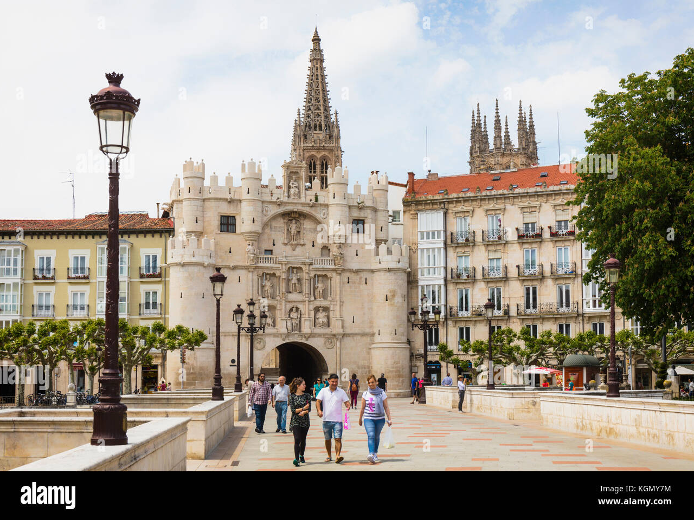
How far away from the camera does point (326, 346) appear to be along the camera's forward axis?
63.9m

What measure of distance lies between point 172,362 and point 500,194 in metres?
28.2

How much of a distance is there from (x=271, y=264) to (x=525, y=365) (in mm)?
21276

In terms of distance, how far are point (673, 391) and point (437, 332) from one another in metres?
36.1

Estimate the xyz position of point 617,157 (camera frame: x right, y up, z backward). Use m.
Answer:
(9.25, 3.50, -27.68)

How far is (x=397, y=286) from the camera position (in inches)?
2567

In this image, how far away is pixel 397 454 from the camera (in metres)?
15.6

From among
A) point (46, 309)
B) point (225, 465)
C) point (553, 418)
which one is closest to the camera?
point (225, 465)

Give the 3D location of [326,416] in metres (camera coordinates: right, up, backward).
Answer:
(-0.38, -2.82, -14.58)

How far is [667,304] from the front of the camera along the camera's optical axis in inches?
1043

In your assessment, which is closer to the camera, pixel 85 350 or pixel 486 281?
pixel 85 350

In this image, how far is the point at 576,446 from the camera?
1737 cm

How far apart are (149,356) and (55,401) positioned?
6.15 meters

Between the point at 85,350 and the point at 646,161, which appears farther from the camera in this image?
the point at 85,350

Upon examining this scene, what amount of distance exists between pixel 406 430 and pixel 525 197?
43443 mm

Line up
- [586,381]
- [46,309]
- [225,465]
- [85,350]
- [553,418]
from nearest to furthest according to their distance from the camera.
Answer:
[225,465]
[553,418]
[586,381]
[85,350]
[46,309]

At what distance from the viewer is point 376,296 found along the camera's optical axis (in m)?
65.3

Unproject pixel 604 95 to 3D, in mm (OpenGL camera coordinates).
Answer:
(9322, 5982, -29309)

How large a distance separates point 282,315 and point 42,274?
18502 mm

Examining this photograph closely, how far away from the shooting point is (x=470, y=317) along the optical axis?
63.1 m

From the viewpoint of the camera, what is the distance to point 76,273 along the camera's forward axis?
61.7 meters
